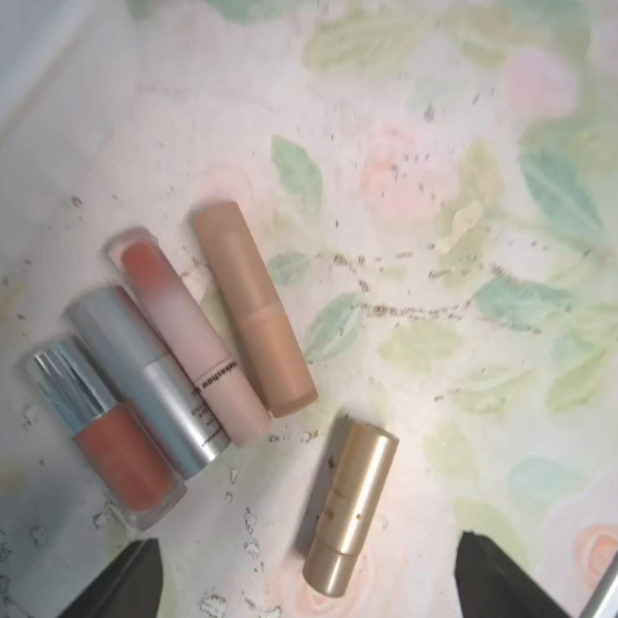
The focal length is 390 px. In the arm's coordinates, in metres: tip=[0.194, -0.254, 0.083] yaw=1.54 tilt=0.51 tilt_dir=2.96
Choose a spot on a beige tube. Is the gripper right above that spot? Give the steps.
Beige tube: at (287, 388)
Spot straight below the gripper: (294, 452)
Error right in the image ≈ -0.004 m
Error up in the image ≈ 0.028 m
Image right, in the arm's axes = (cos(yaw), sin(yaw)) = (cos(1.54), sin(1.54)) = (0.031, 1.000)
Image up, in the arm's axes = (-sin(yaw), cos(yaw)) = (-1.000, 0.031)
Move = error right × image right + error up × image up = -0.004 × (0.031, 1.000) + 0.028 × (-1.000, 0.031) = (-0.028, -0.003) m
New position = tip + move = (0.194, -0.254) + (-0.028, -0.003) = (0.166, -0.257) m
Length of the move = √((-0.028)² + (-0.003)²) = 0.028 m
Lined up (within 0.02 m)? 0.028 ≥ 0.02, so no
